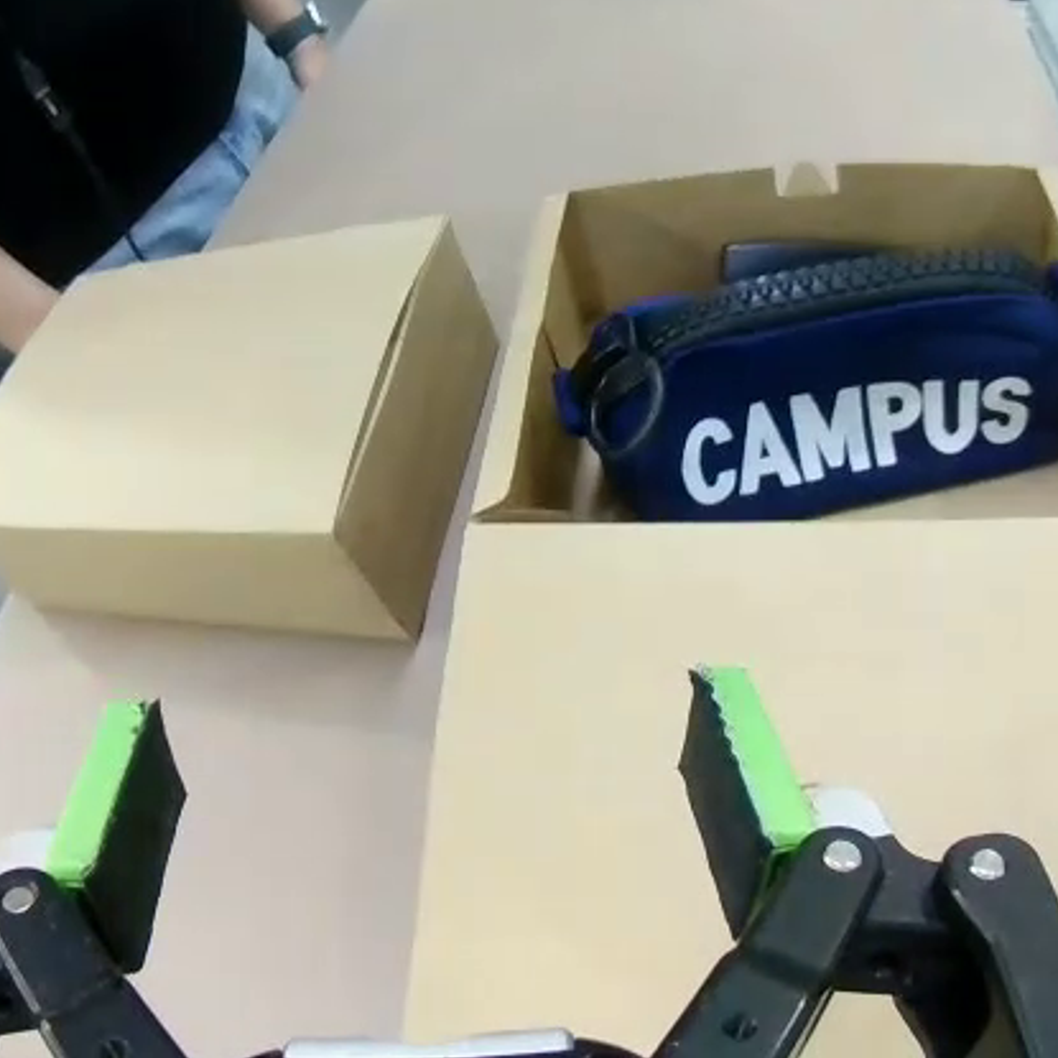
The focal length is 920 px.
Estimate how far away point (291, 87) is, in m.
0.827
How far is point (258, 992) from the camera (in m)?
0.314
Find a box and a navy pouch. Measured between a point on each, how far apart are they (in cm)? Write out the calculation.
Box: at (228, 434), depth ~ 37.5 cm
Navy pouch: at (829, 386), depth ~ 33.3 cm
Offset in the image plane ~ 23.8 cm
Depth offset = 37.5 - 33.3 = 4.2 cm
Distance = sqrt(offset in the image plane**2 + depth offset**2) = sqrt(23.8**2 + 4.2**2) = 24.2 cm
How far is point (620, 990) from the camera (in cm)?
22.5
